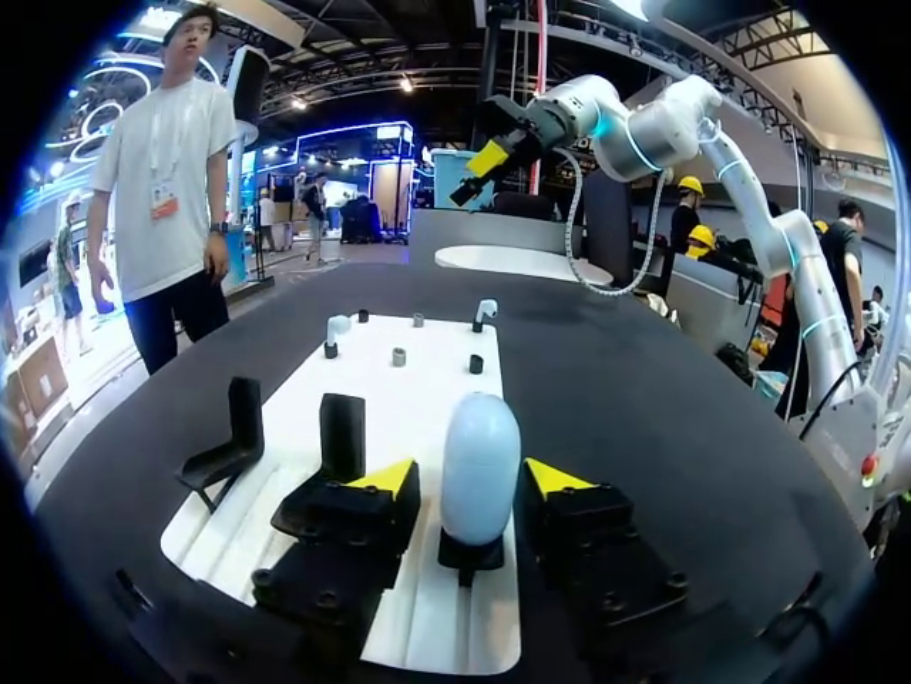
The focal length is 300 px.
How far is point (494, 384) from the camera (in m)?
0.215
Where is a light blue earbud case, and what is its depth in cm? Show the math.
Pixel: (481, 445)
Opposite edges: (441, 466), (517, 472)
Size in pixels = √((517 - 441)² + (472 - 466)²) = 76 px
Real size ≈ 2.2 cm
Depth = focal length · real size / size in pixels = 300 · 2.2 / 76 = 8.7 cm
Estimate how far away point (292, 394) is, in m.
0.175
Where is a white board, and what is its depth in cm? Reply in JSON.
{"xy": [412, 378], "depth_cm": 21.0}
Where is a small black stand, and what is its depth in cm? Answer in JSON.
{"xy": [470, 555], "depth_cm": 7.9}
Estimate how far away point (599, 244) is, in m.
1.142
